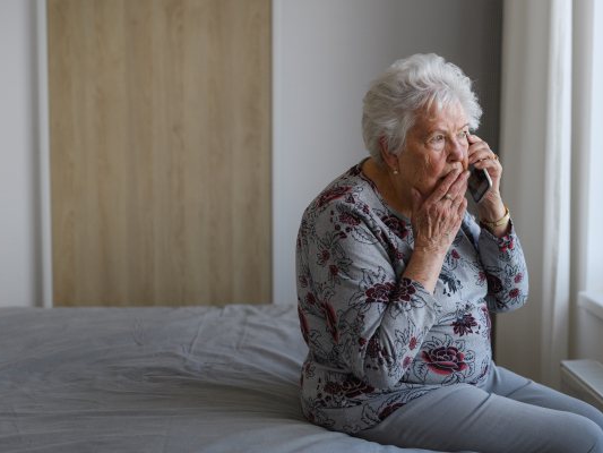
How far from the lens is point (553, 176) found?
2.04m

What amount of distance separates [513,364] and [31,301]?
8.33 feet

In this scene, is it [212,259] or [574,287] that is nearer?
[574,287]

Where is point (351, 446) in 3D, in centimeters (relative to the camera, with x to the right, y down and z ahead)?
(9, 41, 108)

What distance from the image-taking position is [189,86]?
3088 mm

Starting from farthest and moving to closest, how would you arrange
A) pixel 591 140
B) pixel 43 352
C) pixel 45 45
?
pixel 45 45 > pixel 591 140 > pixel 43 352

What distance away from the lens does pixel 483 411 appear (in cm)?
112

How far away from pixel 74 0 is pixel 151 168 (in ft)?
3.11

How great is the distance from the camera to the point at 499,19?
301 cm

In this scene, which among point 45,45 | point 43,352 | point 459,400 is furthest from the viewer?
point 45,45

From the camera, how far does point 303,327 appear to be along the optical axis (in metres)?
1.31

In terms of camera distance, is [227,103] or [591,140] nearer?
[591,140]

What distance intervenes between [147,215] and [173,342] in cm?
150

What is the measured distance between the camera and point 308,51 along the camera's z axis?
3.16 metres

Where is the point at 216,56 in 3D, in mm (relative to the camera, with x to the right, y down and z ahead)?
(-448, -900, 3074)

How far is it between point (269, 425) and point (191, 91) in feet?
7.48

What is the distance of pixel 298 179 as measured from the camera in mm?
3229

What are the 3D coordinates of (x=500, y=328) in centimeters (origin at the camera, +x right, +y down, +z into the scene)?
(87, 45, 251)

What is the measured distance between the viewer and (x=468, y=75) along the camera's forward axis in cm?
305

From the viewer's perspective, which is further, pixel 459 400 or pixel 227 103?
pixel 227 103

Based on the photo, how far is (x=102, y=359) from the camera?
1.63 meters

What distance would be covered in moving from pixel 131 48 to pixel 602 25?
2.23m

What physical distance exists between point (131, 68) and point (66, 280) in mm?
1202
